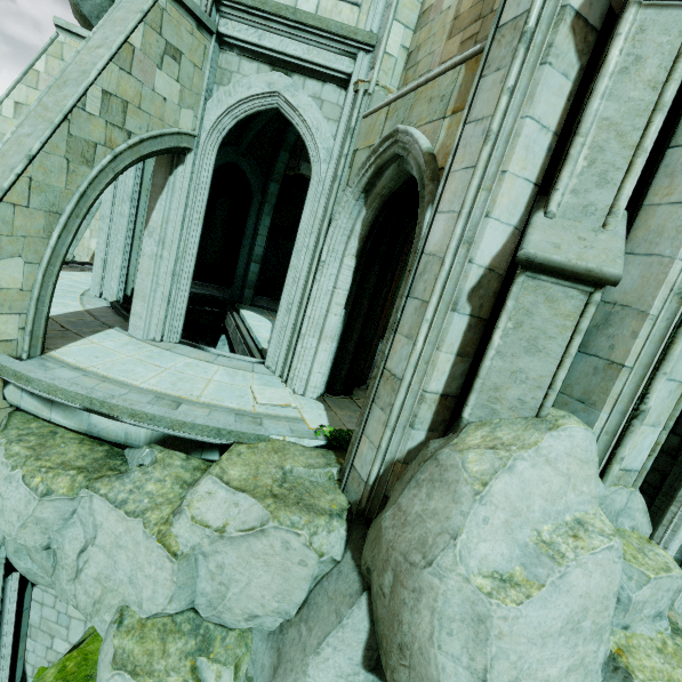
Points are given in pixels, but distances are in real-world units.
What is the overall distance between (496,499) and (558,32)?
13.9 feet

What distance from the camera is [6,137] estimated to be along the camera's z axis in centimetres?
542

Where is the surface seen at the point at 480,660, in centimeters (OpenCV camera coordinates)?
(98, 226, 255)

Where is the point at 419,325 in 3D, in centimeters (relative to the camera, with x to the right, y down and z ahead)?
(90, -17, 423)

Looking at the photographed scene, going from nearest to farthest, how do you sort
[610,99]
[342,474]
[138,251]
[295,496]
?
[610,99] < [295,496] < [342,474] < [138,251]

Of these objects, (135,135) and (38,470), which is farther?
(135,135)

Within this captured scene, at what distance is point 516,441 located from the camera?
10.8 ft

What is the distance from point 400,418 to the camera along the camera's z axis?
14.3ft

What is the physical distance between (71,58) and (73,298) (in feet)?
19.8

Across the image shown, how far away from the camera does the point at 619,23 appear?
3.29 metres

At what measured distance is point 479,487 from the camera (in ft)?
9.81

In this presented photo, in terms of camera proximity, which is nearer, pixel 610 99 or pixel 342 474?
pixel 610 99

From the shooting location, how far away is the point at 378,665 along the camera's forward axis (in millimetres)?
3853

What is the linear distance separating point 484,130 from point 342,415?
5317 mm

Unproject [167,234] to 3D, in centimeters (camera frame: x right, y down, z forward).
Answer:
(-380, -230, 794)

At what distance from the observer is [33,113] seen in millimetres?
5551

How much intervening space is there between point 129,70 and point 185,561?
7.53 meters

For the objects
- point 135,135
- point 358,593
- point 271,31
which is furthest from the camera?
point 271,31

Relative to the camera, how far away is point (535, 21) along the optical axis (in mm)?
3558

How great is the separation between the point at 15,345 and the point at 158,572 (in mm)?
4343

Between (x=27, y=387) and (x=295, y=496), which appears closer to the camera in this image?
(x=295, y=496)

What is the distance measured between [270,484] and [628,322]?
434cm

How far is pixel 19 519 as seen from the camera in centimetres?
467
